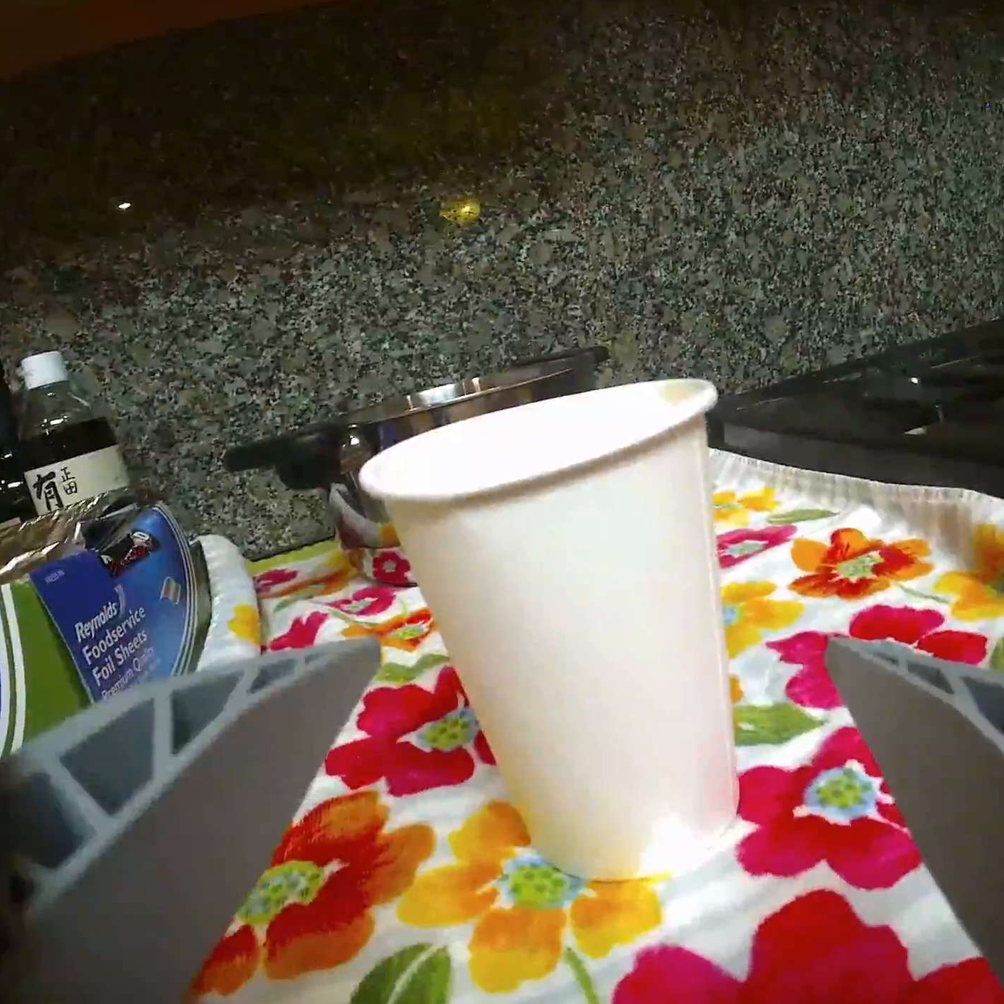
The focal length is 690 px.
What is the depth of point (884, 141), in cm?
74.8
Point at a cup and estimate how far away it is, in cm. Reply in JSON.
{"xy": [553, 520], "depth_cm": 12.7}
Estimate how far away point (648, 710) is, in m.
0.146
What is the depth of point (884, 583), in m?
0.280
